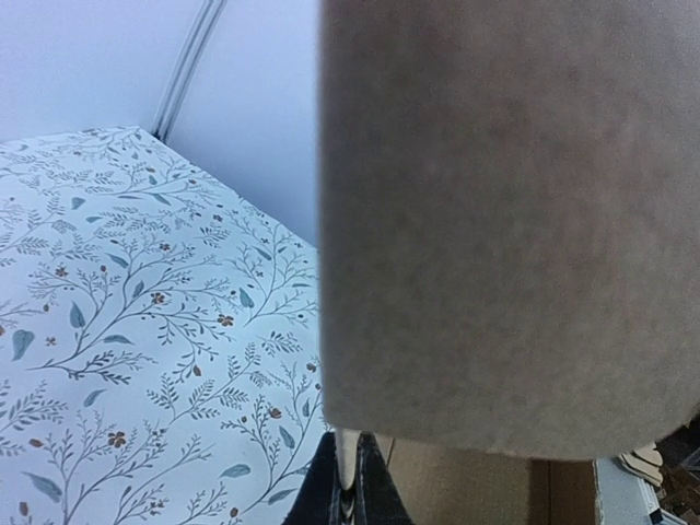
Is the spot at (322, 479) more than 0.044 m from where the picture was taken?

Yes

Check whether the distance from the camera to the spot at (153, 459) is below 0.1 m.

No

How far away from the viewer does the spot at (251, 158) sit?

In camera coordinates, the spot at (251, 158) has a depth of 0.668 m.

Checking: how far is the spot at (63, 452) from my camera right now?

The camera is separated from the spot at (63, 452) by 0.179 m.

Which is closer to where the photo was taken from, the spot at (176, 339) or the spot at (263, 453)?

Of the spot at (176, 339) and the spot at (263, 453), the shallower in depth is the spot at (263, 453).

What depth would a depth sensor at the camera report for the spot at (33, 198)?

The distance from the camera to the spot at (33, 198) is 0.335 m.

